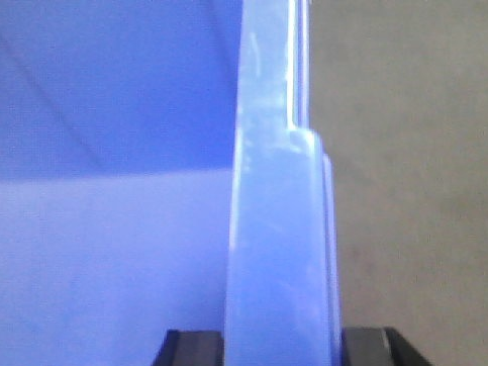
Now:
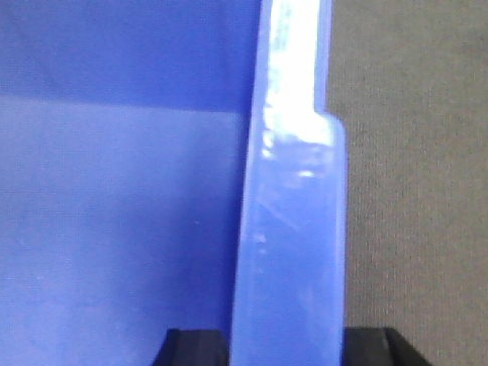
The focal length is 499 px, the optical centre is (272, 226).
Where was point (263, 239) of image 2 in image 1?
moved
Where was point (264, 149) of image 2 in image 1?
moved
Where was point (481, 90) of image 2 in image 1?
[456, 237]
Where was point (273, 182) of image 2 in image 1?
moved
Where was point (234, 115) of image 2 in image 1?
hidden
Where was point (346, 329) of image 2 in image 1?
on the gripper
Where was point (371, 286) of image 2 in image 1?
out of view
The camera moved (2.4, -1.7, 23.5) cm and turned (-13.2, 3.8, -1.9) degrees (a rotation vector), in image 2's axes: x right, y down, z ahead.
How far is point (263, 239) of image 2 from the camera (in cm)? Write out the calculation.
Same point in image 1: it moved, so can't triangulate
Depth ~ 10.8 cm
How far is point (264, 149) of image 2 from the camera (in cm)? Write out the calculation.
Same point in image 1: it moved, so can't triangulate
Depth ~ 11.5 cm
